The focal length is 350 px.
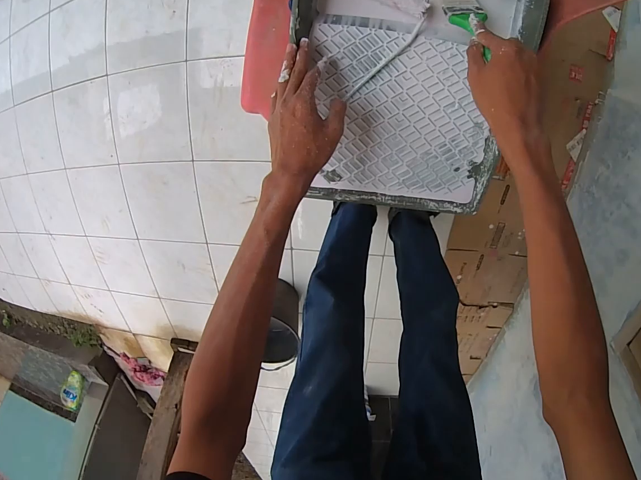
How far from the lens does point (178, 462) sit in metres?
0.221

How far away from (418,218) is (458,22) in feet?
1.897

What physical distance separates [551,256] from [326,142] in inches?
9.77

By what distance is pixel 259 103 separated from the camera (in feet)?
1.445

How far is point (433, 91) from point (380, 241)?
740mm

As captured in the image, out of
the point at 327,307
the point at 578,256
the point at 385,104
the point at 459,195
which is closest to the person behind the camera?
the point at 578,256

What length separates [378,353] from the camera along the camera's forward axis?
1388 millimetres

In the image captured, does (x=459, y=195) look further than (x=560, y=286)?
Yes

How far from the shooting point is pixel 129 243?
3.915ft

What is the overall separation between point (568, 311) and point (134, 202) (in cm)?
122.8

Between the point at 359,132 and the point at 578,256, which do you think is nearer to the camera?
the point at 578,256

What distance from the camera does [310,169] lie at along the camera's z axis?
354 millimetres

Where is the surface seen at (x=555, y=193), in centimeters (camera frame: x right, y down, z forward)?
(20.1, -4.5, 24.8)

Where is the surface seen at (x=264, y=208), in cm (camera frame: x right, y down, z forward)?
(-5.7, -3.2, 34.8)

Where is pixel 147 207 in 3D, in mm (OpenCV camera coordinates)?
(-607, -119, 1091)

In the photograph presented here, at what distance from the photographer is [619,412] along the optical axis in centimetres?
48.7

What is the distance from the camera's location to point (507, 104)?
0.847ft

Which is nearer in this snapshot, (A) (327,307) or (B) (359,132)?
(B) (359,132)

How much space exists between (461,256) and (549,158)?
87.3cm

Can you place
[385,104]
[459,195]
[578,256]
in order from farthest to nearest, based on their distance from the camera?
[459,195] → [385,104] → [578,256]

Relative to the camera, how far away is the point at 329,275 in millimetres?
617

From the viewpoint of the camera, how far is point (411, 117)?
0.427 metres

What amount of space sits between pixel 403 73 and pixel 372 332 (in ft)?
3.651
